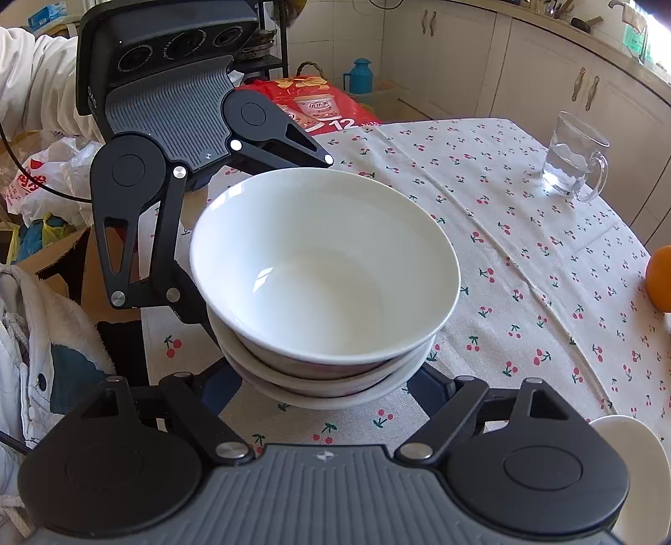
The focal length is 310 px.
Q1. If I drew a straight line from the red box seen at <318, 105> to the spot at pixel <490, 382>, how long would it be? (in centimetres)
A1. Roughly 49.5cm

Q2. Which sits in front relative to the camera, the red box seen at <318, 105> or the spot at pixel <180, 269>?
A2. The spot at pixel <180, 269>

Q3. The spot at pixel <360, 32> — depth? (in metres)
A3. Roughly 1.297m

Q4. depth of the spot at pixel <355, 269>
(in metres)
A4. Roughly 0.147m

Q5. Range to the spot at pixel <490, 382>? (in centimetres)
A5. Roughly 17.9cm

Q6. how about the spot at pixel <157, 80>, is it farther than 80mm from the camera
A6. Yes

